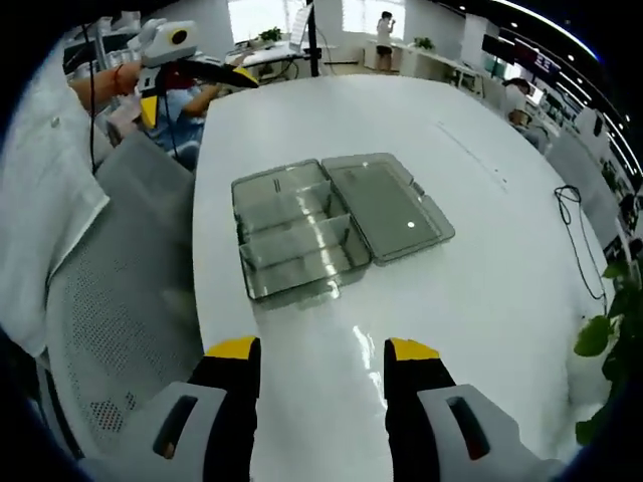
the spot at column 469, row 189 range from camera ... 30.1 centimetres.
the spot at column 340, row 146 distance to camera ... 35.4 centimetres.
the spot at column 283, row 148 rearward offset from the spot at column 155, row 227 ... 12.5 centimetres.
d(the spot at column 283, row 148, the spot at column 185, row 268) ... 26.3 centimetres.
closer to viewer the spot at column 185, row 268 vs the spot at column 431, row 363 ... The spot at column 431, row 363.
